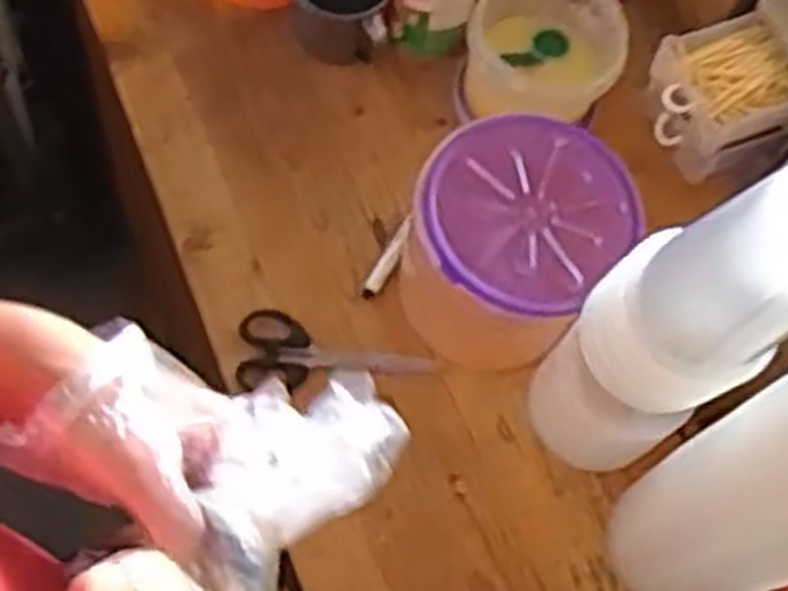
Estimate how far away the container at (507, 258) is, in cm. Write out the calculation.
Endpoints: (521, 114), (521, 368)
True size: about 18.0 cm
Size in the image = 368 - 114 = 254 px
Focal length: about 1080 px
Depth = focal length * true size / size in the image = 1080 * 18.0 / 254 = 76.5 cm
